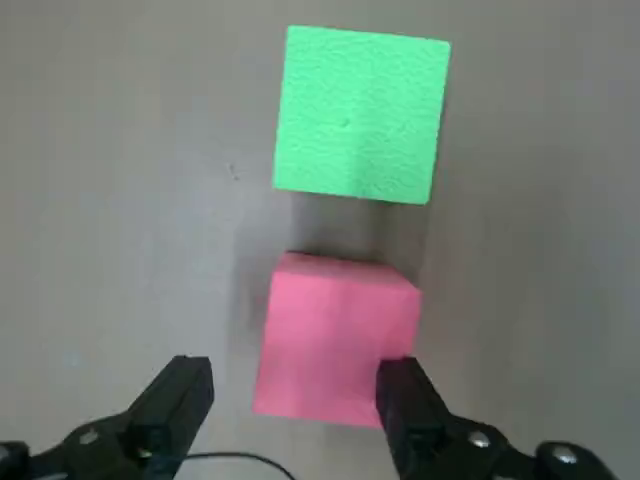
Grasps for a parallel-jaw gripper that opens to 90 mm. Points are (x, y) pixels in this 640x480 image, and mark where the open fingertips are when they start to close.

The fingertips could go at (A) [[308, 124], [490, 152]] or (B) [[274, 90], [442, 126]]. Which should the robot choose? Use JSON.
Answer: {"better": "B", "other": "finger_hits_object"}

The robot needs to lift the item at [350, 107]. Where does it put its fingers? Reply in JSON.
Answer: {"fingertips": [[263, 121], [448, 140]]}

